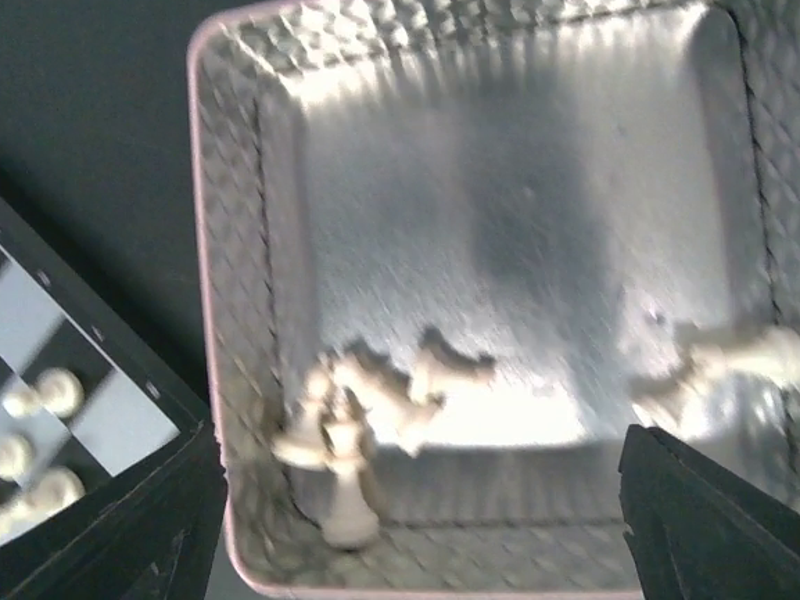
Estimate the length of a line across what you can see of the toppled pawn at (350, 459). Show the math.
Physical size ≈ 4.5 cm
Edges: (350, 408), (350, 549)
Apparent size = 549 − 408 = 141 px
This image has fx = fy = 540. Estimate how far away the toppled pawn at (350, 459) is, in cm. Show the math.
Depth = focal length × physical size / apparent size = 540 × 4.5 / 141 = 17.2 cm
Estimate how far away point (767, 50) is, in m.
0.158
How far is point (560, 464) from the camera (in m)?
0.184
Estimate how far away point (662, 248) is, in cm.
17.9
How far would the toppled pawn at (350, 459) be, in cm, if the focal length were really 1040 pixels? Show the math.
Depth = focal length × physical size / apparent size = 1040 × 4.5 / 141 = 33.2 cm
